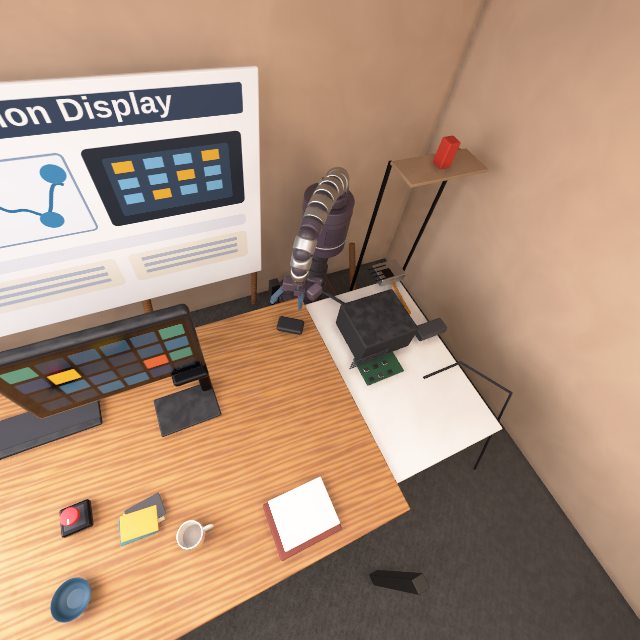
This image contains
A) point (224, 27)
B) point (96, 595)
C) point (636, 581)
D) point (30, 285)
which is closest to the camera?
point (96, 595)

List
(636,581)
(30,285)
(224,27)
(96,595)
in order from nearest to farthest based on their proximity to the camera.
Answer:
(96,595) → (224,27) → (30,285) → (636,581)

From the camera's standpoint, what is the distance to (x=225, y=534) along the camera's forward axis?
1399 millimetres

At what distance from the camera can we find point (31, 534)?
132.6cm

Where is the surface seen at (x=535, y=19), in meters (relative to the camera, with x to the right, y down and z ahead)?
(0.979, -1.365, 1.657)

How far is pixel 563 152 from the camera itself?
171.3 cm

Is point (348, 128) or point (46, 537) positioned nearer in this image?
point (46, 537)

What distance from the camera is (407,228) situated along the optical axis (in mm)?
2960

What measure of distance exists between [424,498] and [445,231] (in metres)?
1.780

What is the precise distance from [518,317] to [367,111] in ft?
4.932

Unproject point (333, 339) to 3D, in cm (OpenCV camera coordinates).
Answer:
(7.2, 10.5, 195.8)

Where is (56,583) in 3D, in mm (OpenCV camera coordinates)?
(-910, 910, 1260)

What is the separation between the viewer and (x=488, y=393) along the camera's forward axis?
2655 mm

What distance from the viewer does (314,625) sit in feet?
6.156

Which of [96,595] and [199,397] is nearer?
[96,595]

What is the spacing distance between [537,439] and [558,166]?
1.650m

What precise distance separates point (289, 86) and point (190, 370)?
1418mm

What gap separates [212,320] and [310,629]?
199.2cm

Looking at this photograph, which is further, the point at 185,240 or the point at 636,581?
the point at 636,581

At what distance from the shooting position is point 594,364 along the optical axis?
187.3cm

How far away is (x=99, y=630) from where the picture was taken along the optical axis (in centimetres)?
120.8

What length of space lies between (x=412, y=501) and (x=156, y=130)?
2.368 metres

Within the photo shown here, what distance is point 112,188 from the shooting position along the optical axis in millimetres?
1501
